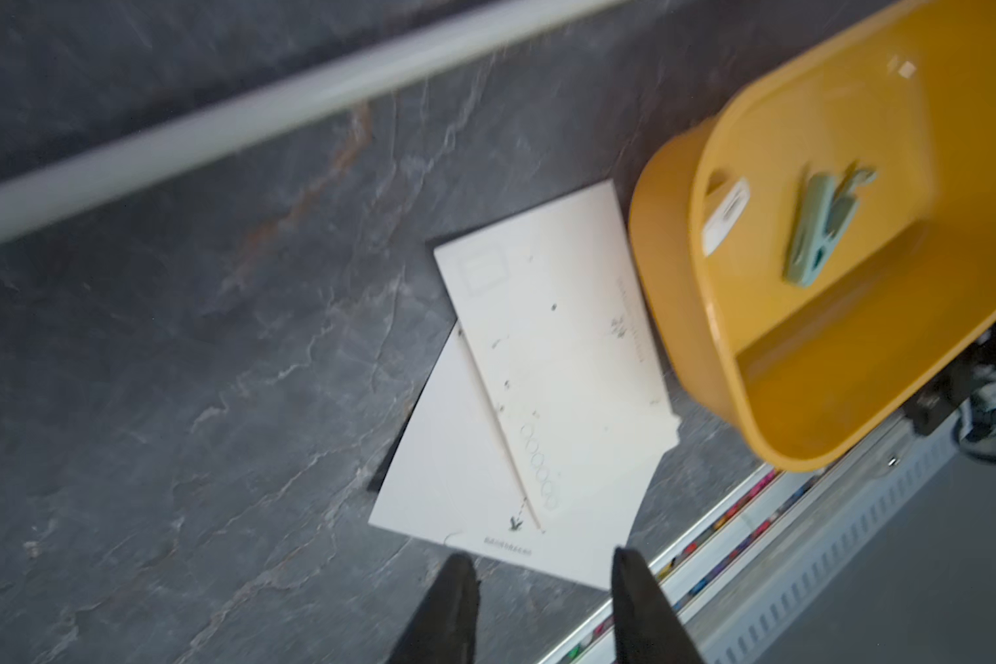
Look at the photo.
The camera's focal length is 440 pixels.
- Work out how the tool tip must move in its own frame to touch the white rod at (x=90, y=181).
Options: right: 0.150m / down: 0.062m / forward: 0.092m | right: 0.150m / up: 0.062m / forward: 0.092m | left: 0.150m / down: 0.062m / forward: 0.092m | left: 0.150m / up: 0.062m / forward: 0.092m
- left: 0.150m / up: 0.062m / forward: 0.092m
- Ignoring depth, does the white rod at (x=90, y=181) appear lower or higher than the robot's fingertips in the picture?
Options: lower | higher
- higher
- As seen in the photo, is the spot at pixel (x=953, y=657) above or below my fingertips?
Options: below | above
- below
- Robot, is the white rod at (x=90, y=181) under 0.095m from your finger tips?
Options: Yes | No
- No
